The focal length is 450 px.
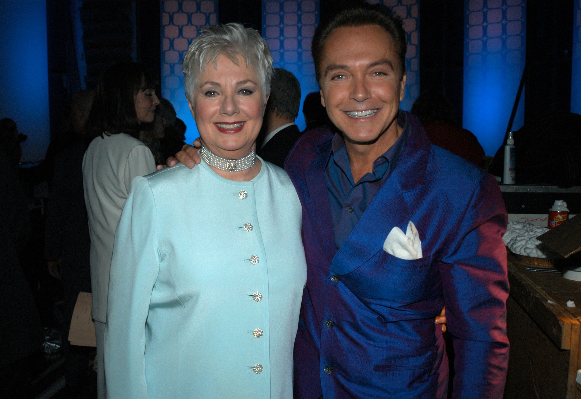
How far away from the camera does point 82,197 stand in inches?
109

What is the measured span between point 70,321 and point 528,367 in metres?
2.44

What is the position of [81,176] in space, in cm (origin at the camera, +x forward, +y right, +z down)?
(278, -129, -14)

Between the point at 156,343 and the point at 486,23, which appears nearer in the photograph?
the point at 156,343

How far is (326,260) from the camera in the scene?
139 centimetres

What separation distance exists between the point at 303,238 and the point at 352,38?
66 centimetres

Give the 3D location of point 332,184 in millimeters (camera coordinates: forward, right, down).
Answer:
(1545, 145, -53)

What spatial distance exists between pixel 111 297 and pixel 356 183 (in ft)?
2.75

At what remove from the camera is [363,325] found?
1.33 metres

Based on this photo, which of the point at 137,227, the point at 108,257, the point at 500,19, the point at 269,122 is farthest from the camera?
the point at 500,19

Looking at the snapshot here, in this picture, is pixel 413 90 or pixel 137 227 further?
pixel 413 90

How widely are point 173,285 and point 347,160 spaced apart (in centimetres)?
72

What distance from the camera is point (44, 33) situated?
7305 mm

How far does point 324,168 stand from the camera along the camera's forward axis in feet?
5.17

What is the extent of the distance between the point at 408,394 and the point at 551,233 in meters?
0.97

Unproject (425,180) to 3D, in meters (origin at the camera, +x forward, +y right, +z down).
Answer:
(1.30, 0.39, -0.06)

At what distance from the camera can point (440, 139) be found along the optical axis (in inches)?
134

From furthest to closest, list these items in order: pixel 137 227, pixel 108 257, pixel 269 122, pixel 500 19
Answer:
pixel 500 19
pixel 269 122
pixel 108 257
pixel 137 227

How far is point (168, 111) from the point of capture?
4641 millimetres

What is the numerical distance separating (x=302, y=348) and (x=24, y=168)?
18.4ft

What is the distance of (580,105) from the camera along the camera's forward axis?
22.1 ft

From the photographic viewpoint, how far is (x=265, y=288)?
1.33 metres

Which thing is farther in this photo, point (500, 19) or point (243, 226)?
point (500, 19)
